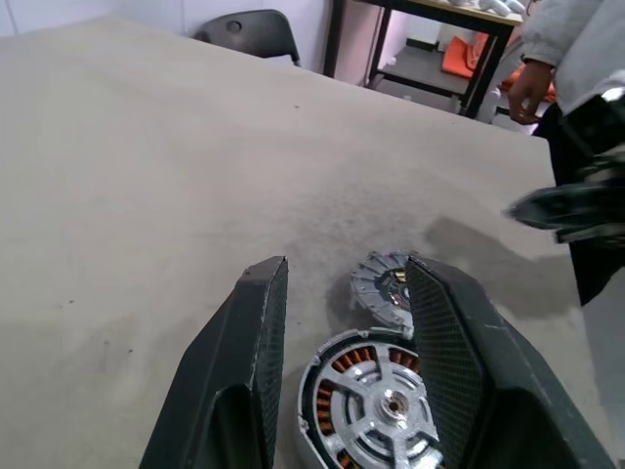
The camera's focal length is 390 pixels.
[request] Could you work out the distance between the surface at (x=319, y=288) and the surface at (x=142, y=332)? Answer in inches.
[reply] Close to 4.6 inches.
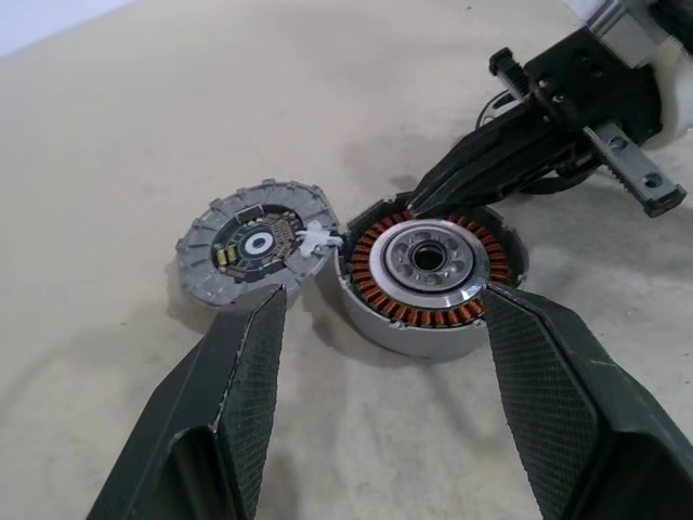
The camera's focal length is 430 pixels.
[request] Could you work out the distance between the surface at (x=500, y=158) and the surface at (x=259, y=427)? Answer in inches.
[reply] Close to 6.2 inches.
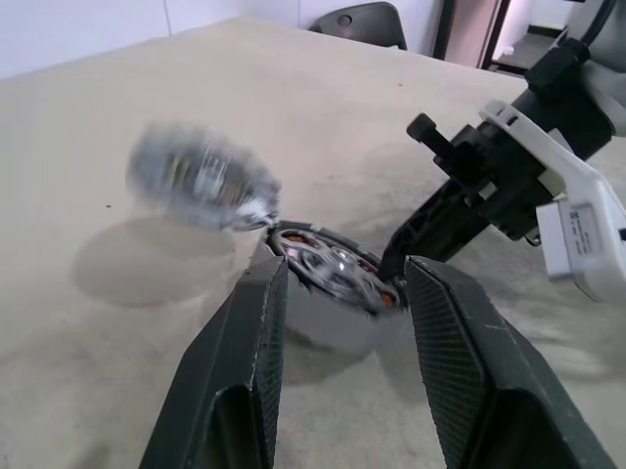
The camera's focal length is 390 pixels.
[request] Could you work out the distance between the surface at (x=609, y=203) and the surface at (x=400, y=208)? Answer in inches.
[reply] Close to 7.0 inches.
